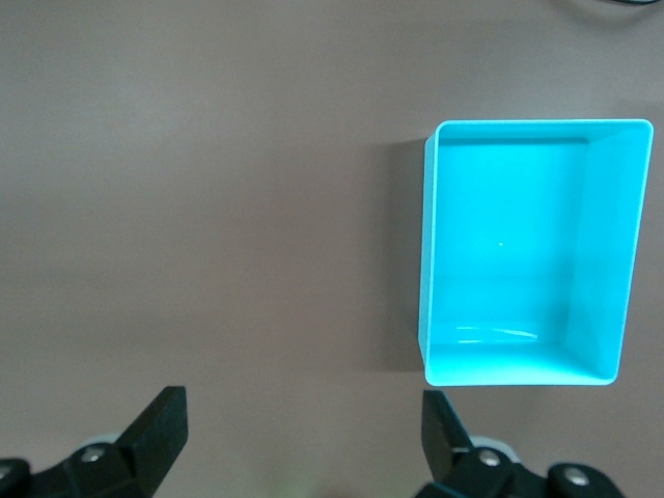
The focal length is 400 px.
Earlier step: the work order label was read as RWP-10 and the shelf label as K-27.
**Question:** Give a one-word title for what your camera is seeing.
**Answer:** Container

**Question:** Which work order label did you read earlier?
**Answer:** The work order label was RWP-10.

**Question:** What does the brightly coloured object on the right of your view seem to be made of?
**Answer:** Smooth, glossy plastic

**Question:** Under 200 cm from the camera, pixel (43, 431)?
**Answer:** yes

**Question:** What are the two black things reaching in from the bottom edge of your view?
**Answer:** Your gripper's fingers

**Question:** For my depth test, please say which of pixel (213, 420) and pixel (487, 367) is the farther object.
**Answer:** pixel (213, 420)

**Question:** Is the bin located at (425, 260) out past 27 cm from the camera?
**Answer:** yes

